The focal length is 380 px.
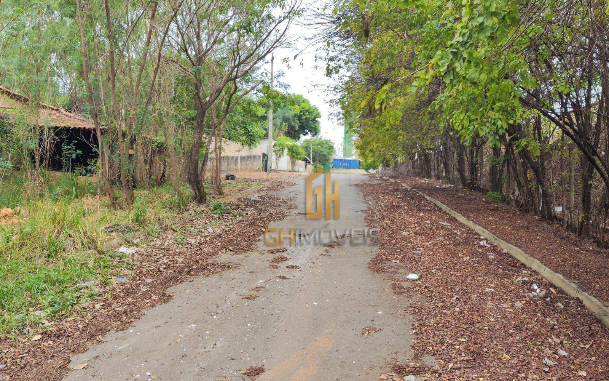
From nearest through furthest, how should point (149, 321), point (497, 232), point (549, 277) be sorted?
point (149, 321) < point (549, 277) < point (497, 232)

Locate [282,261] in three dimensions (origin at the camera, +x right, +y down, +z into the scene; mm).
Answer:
(-368, 1200, 6453)

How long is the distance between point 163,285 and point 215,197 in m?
7.68

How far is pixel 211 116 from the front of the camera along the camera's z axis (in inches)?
509

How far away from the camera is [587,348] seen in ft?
11.9

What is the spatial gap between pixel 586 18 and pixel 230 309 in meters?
6.75

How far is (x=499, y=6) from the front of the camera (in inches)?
128

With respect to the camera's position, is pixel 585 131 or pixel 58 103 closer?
pixel 585 131

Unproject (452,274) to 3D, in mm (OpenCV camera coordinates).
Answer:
(2232, 1258, 5781)

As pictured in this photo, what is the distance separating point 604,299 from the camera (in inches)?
172

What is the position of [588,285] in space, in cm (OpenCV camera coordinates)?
(355, 119, 481)

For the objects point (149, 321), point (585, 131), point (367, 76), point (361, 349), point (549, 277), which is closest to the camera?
point (361, 349)

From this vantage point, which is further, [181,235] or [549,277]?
[181,235]

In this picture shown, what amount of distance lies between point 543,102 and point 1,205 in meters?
10.7

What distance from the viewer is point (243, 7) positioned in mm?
10156

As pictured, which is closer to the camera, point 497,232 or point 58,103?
point 497,232

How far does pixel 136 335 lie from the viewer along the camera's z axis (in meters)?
3.92

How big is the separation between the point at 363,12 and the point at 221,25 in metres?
3.98

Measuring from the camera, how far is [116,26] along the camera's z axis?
31.0 ft

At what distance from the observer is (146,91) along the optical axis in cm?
1091

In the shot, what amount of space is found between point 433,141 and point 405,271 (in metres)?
13.7

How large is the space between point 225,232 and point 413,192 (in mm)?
11238

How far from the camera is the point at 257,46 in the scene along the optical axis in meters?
9.73
